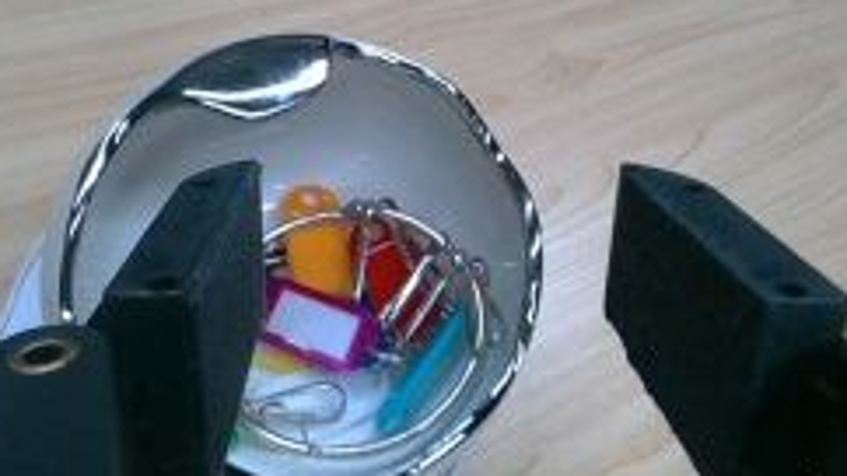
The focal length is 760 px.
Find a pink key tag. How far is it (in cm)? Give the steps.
Location: (320, 327)
Endpoints: (304, 358), (327, 295)
Apparent size = √((327 - 304)² + (358 - 295)²) = 67 px
Real size ≈ 2.1 cm
Depth = focal length · real size / apparent size = 760 · 2.1 / 67 = 23.8 cm
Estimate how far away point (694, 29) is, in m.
0.443
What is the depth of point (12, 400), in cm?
6.1
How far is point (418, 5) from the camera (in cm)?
41.6
